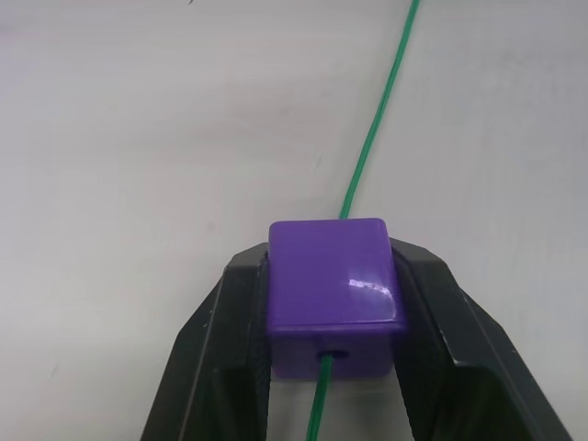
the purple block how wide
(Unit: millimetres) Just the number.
28
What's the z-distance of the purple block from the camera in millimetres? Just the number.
75
